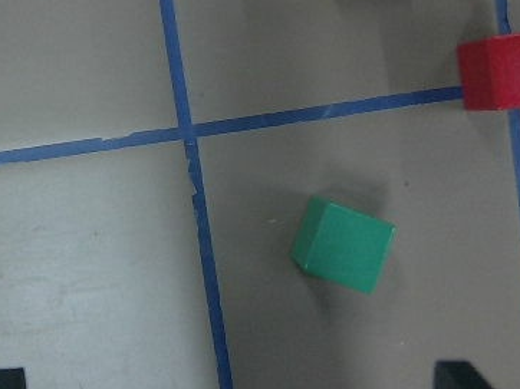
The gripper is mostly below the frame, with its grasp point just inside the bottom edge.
**how much left or right till im lined up with the green cube @ 344,244**
Right: 9.8 centimetres.

**does the gripper need to shift left to line up with the red block @ 509,72
(yes/no)**
No.

**How much more forward travel do the fingers need to be level with the green cube @ 344,244?**
27.8 centimetres.

**If we only count the gripper's forward direction, how far is the red block @ 509,72 from the fingertips?**
29.4 centimetres.

